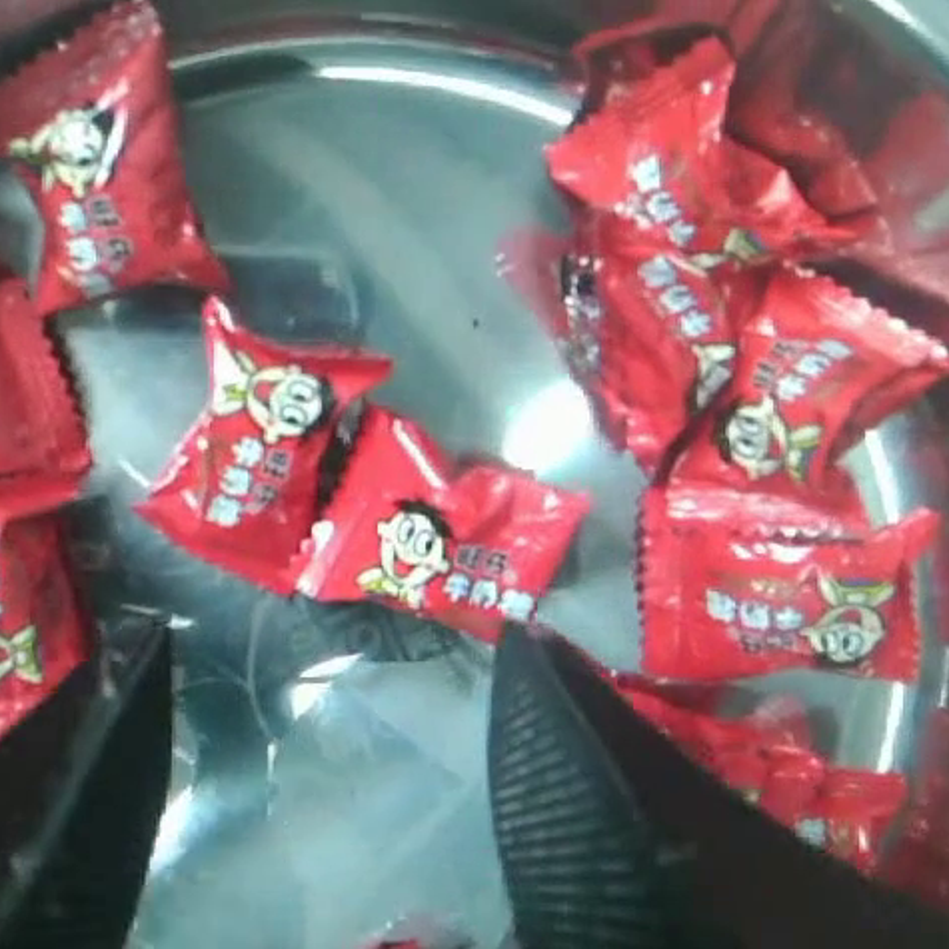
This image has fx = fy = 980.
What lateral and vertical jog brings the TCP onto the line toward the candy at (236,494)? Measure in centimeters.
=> That's 1.5 cm left and 1.3 cm up.
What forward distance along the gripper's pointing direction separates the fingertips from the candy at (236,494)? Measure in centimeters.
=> 2.9 cm along the approach axis.
